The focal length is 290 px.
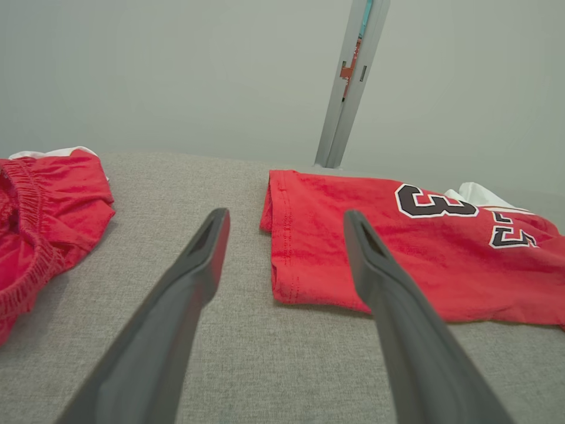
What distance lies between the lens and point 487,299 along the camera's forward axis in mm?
247

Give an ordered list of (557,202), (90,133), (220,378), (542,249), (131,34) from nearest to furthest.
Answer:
(220,378) < (542,249) < (557,202) < (131,34) < (90,133)

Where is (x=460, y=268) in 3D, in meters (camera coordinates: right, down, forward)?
(0.171, 0.054, 0.277)

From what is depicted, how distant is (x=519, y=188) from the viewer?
899 mm

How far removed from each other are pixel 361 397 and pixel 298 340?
5.2 centimetres

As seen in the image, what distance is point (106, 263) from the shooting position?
0.756ft

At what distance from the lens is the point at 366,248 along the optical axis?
0.280ft

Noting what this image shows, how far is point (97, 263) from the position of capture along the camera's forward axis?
0.23 m

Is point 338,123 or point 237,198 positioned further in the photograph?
point 338,123

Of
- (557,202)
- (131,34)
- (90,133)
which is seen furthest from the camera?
(90,133)

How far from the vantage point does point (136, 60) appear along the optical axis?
0.60 meters

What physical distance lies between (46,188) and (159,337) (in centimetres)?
26.3

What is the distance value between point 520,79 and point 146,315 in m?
0.97

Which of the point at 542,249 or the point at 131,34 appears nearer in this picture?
the point at 542,249

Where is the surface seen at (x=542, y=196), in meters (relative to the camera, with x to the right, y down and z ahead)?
(0.501, -0.030, 0.543)

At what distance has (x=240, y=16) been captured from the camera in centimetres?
57.5

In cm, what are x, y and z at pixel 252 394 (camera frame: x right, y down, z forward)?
(-1.8, 11.1, 17.5)

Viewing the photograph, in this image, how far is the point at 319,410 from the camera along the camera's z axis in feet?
0.57

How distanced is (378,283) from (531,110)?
0.99 m

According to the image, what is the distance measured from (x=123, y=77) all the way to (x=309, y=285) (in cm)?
64.9

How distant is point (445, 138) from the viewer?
2.568ft

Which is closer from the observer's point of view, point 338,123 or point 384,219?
point 384,219

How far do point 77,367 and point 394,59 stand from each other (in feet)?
2.51
